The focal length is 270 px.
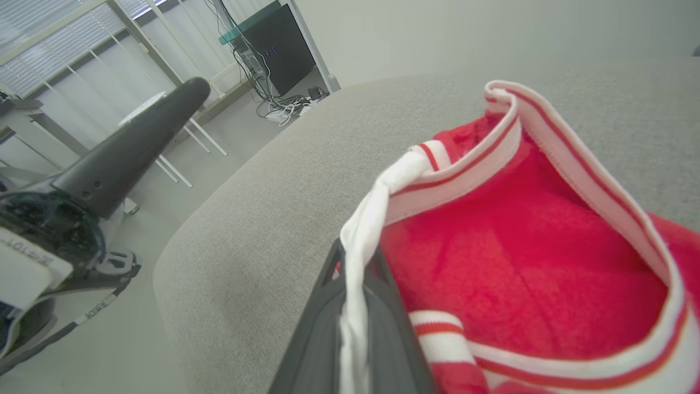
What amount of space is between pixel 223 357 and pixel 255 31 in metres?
2.02

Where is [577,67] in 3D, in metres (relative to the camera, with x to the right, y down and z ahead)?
(0.225, -0.148, 0.252)

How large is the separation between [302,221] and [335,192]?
45mm

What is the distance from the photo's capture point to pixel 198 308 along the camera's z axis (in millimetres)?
279

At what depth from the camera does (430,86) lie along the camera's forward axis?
0.36m

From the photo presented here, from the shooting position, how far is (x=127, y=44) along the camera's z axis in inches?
80.42

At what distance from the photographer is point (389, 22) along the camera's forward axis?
0.72m

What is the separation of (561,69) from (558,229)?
22.6cm

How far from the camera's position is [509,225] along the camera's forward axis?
14.6cm

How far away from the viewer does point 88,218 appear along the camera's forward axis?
0.12m

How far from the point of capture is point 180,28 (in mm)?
2188

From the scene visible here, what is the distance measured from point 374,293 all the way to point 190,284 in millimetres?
312

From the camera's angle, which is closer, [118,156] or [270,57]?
[118,156]

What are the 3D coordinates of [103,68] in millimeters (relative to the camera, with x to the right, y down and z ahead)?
(-1896, -1163, 2007)

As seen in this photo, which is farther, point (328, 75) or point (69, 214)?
point (328, 75)

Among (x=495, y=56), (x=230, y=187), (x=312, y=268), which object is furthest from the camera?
(x=495, y=56)

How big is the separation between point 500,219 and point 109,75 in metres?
2.94

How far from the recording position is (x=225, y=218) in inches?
14.64

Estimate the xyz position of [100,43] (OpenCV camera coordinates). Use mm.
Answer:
(-1882, -1329, 1955)

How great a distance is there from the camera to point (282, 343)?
7.80 inches

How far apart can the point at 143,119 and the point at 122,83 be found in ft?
9.24

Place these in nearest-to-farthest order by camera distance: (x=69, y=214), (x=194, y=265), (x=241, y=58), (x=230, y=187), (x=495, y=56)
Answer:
(x=69, y=214), (x=194, y=265), (x=230, y=187), (x=495, y=56), (x=241, y=58)

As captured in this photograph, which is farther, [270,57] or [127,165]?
[270,57]
